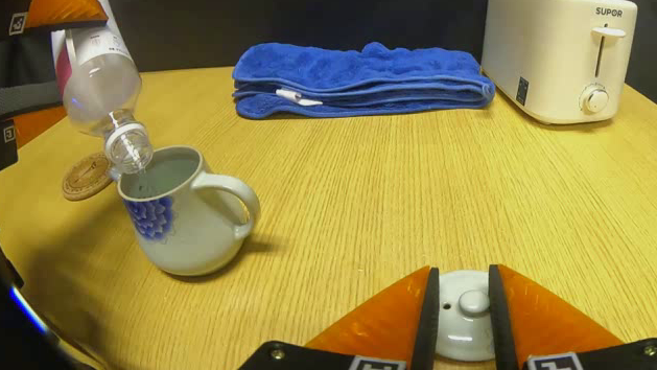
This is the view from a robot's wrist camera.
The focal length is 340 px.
From where the picture was taken, the folded blue towel seen at (357, 79) is about 38.7 centimetres away.
The Euclidean distance from the folded blue towel seen at (357, 79) to the wooden table seen at (571, 224) measures 29.9 centimetres.
Of the white toaster seen at (559, 51) and the spot at (259, 133), the one with the larger depth is the spot at (259, 133).
From the lens, the white teapot lid seen at (465, 330) is about 12.7 centimetres away.
Seen from the camera, the spot at (474, 191) lies at a depth of 24.2 centimetres.
The camera's distance to the spot at (599, 161) comes out to 23.7 centimetres.
